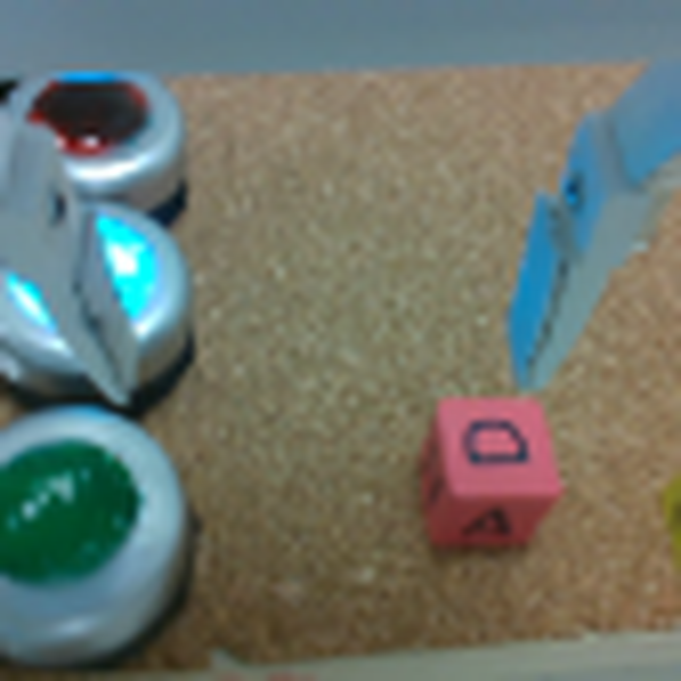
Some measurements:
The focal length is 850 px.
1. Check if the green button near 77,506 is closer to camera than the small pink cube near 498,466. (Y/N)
Y.
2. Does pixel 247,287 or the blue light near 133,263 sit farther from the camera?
Pixel 247,287.
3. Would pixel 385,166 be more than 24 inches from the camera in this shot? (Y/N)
N.
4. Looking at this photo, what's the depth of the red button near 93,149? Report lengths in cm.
30.4 centimeters.
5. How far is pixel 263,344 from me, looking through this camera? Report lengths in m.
0.316 meters.
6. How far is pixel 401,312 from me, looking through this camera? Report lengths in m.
0.333 meters.
